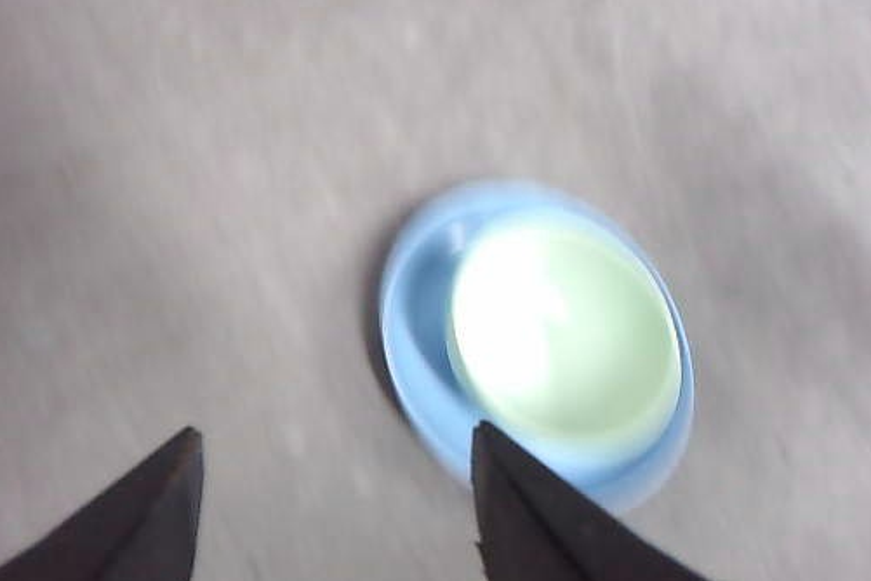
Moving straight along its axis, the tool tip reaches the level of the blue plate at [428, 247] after 34.5 cm.
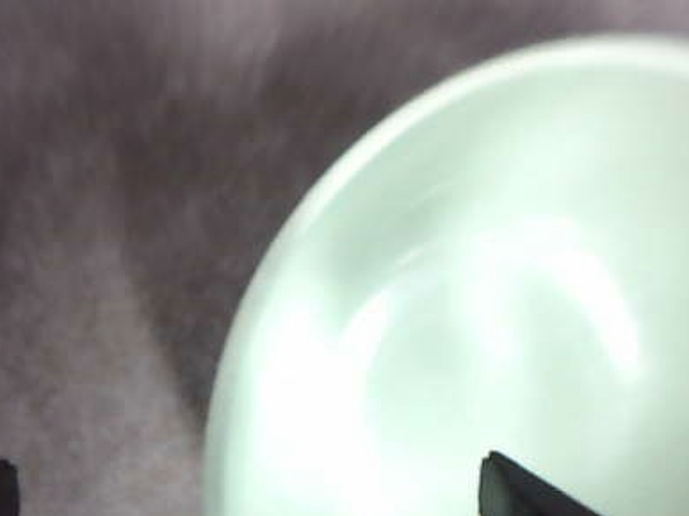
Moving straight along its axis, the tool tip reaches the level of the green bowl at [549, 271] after 5.7 cm.
